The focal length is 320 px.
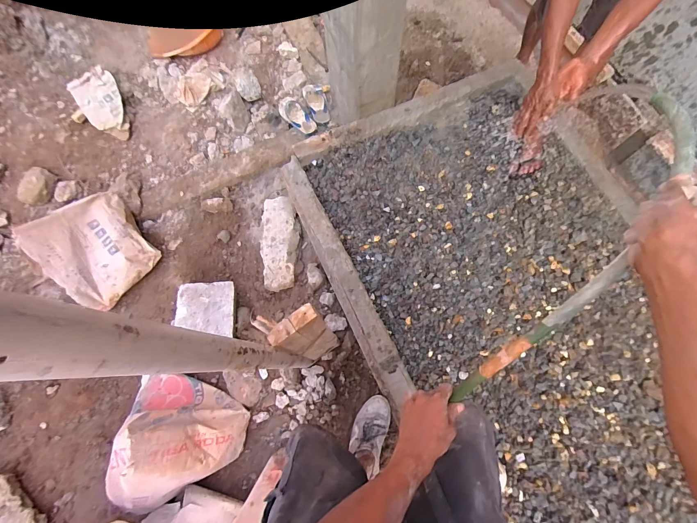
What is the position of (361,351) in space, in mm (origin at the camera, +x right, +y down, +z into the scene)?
(50, 337, 1214)

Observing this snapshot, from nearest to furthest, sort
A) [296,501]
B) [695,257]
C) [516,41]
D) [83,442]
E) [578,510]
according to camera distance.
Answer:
[695,257]
[296,501]
[578,510]
[83,442]
[516,41]

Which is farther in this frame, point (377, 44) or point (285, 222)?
point (285, 222)

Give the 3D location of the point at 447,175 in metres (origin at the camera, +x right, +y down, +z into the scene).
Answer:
(0.372, -0.323, 1.220)

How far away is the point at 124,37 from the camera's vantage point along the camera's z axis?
1.48 m

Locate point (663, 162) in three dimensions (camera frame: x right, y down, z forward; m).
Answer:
(1.377, -0.433, 1.418)

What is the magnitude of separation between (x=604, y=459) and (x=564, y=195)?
843 millimetres

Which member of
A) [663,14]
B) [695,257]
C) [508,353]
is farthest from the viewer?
[663,14]

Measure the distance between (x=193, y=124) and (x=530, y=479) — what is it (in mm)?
1818

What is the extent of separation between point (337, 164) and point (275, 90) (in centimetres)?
64.9

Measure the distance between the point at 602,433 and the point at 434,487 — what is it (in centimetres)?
79.7

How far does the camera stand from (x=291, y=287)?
1285mm

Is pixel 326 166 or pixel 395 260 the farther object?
pixel 326 166

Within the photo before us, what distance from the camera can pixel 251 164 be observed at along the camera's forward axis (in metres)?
1.45

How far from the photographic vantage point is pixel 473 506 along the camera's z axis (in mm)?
454

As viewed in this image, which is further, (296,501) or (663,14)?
(663,14)

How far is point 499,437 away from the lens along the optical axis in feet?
3.16

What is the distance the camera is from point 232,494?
979mm

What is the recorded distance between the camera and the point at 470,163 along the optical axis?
1.28 m

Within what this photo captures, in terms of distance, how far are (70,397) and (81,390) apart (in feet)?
0.10

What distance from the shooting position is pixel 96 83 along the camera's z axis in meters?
1.32

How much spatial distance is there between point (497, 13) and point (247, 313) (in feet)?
6.38

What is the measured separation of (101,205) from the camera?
3.795ft
